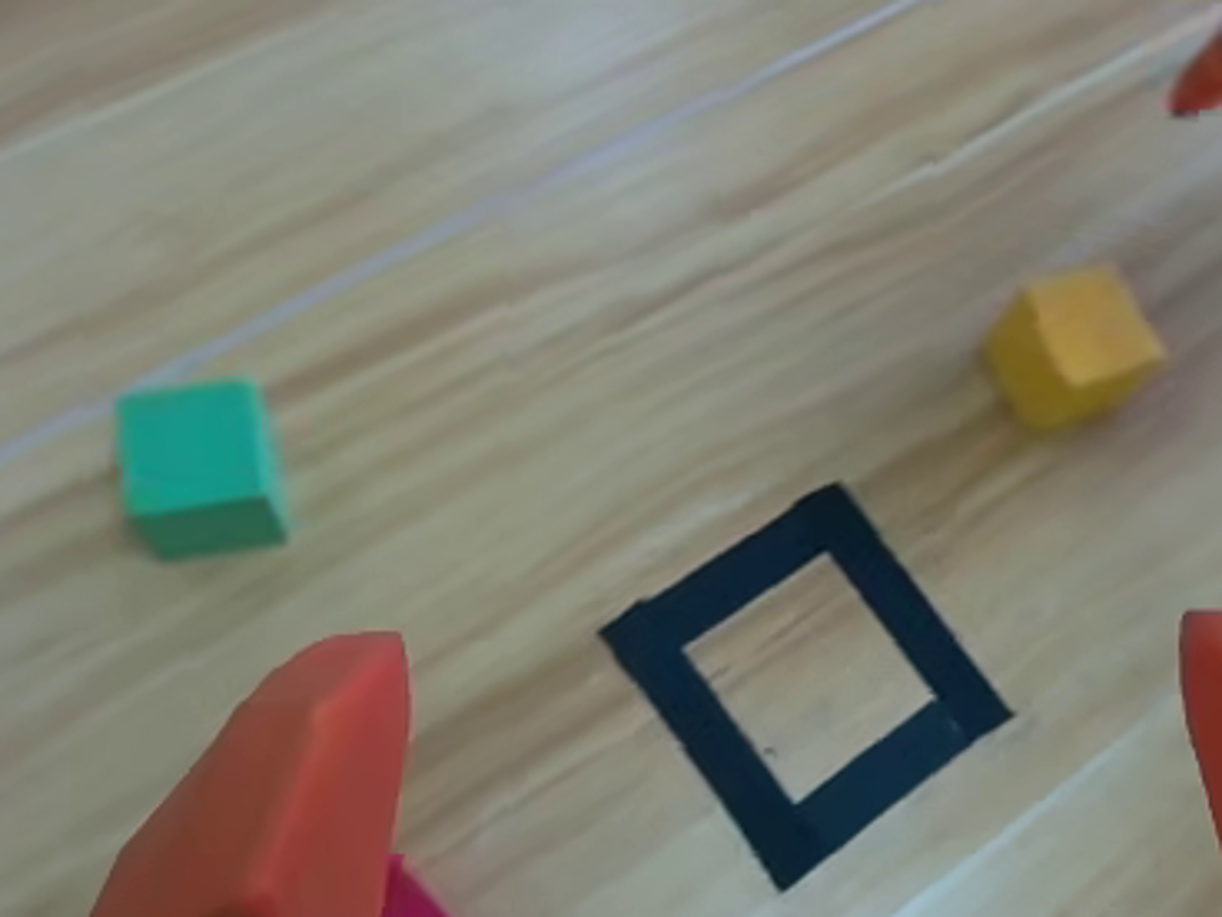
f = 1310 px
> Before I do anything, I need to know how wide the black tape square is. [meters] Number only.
0.099
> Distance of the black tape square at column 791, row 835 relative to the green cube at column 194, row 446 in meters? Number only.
0.219
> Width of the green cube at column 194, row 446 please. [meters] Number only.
0.045
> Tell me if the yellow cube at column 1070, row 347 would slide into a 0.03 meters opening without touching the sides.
no
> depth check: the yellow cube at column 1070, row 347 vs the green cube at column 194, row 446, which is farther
yellow cube
